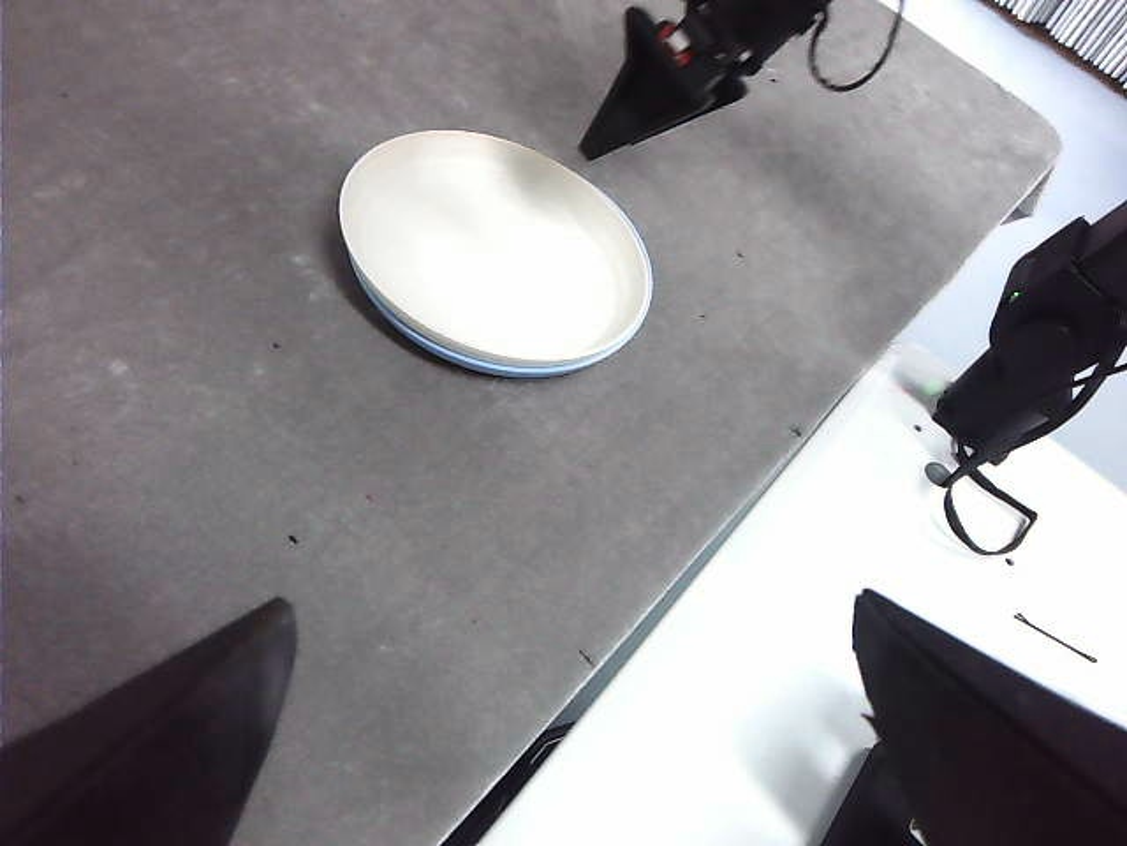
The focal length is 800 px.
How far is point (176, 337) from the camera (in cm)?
44.3
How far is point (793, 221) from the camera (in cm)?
66.0
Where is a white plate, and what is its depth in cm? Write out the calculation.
Pixel: (486, 245)
Edges: (343, 190), (645, 311)
Apparent span = sqrt((645 - 343)**2 + (311 - 190)**2) = 325 px
Actual span ~ 20.3 cm
Depth = focal length * actual span / apparent span = 800 * 20.3 / 325 = 50.0 cm
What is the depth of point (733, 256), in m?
0.616
